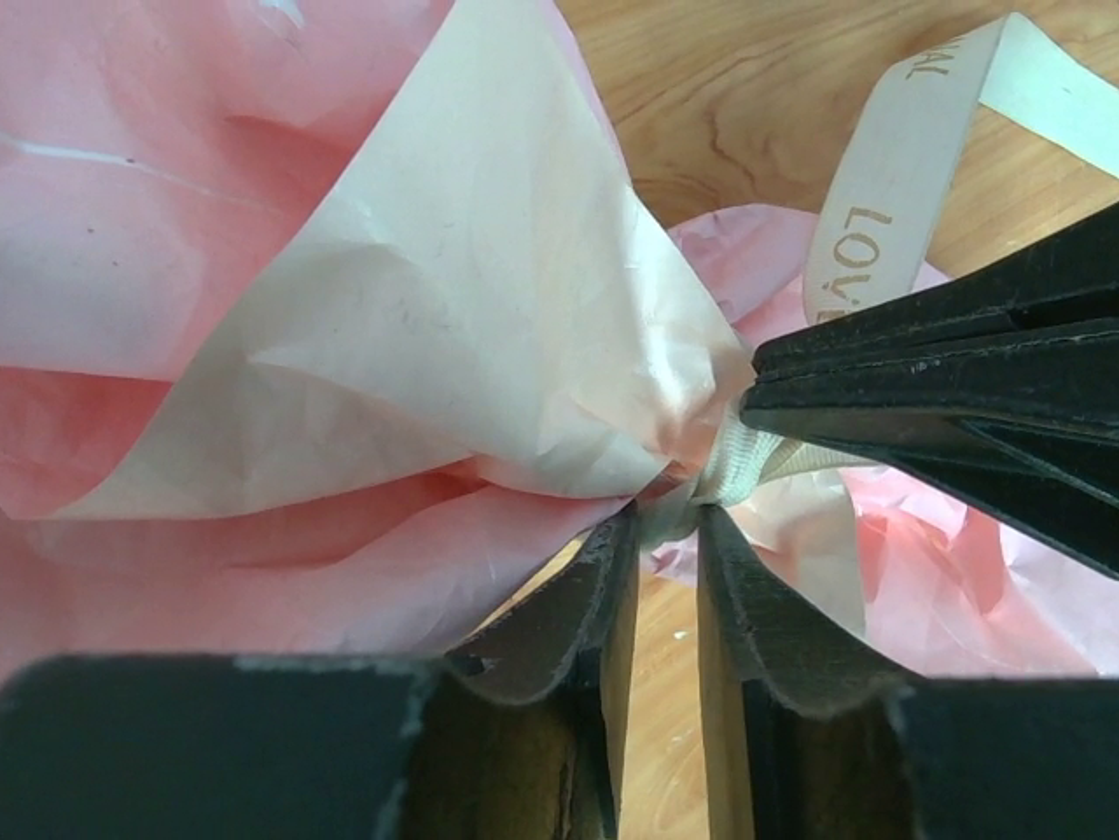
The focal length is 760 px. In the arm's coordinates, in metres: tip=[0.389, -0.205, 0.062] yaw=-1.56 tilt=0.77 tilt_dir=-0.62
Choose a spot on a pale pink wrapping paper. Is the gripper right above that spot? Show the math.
Pale pink wrapping paper: pixel (144, 130)
Going straight down, the gripper lands at: (667, 515)
Offset right in the image: about -0.078 m
Offset up in the image: about 0.070 m
Image right, in the arm's axes = (cos(yaw), sin(yaw)) = (cos(-1.56), sin(-1.56)) = (0.011, -1.000)
Image up, in the arm's axes = (-sin(yaw), cos(yaw)) = (1.000, 0.011)
Move = offset right * image right + offset up * image up = -0.078 * (0.011, -1.000) + 0.070 * (1.000, 0.011) = (0.069, 0.079) m
Goal = tip + move = (0.389, -0.205) + (0.069, 0.079) = (0.458, -0.126) m
Length of the move = sqrt(0.069^2 + 0.079^2) = 0.105 m
Lined up (within 0.02 m)? 0.105 >= 0.02, so no
